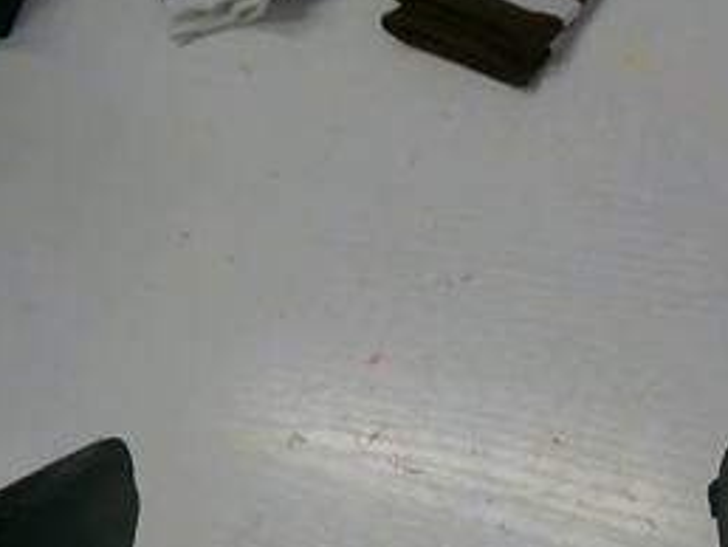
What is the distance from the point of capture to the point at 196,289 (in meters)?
0.429

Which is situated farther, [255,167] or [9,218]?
[9,218]

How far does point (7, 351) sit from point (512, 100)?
228 millimetres

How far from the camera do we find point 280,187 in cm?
43.0

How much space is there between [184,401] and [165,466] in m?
0.025

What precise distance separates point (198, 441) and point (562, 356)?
137 mm

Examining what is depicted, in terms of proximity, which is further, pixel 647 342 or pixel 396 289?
pixel 396 289

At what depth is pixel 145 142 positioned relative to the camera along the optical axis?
47.2 centimetres

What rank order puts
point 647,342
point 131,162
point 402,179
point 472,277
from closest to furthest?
1. point 647,342
2. point 472,277
3. point 402,179
4. point 131,162

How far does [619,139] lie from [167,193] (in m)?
0.185

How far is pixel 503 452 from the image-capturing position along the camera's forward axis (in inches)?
13.68

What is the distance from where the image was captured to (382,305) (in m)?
0.389

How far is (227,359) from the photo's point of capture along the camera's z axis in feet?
1.344

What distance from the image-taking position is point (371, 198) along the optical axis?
40.9 centimetres

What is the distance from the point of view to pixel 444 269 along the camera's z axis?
0.383 m

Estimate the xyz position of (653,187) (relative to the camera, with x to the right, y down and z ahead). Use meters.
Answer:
(0.095, -0.028, 0.360)

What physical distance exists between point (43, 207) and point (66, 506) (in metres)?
0.377

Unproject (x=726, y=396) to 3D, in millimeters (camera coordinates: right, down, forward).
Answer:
(108, 37, 322)

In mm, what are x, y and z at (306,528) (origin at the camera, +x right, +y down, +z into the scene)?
(-19, 85, 369)

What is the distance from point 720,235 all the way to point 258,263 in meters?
0.171

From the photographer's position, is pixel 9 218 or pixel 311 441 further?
pixel 9 218

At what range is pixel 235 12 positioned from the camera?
469mm

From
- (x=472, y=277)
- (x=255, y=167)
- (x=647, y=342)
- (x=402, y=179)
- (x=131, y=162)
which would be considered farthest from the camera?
(x=131, y=162)
